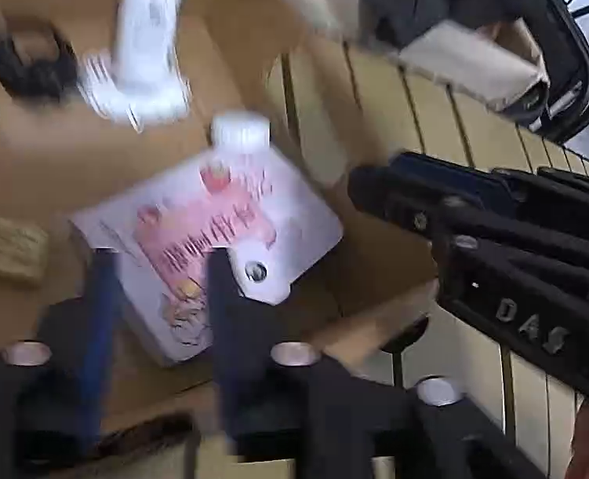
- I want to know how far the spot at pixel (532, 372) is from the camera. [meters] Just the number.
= 0.329
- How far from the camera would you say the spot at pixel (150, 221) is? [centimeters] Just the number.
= 19.2
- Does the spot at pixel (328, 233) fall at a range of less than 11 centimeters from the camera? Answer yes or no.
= No.
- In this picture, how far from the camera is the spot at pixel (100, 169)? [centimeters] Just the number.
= 20.2
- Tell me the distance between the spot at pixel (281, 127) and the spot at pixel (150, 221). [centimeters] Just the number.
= 11.0
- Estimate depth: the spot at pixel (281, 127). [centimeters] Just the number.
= 27.0
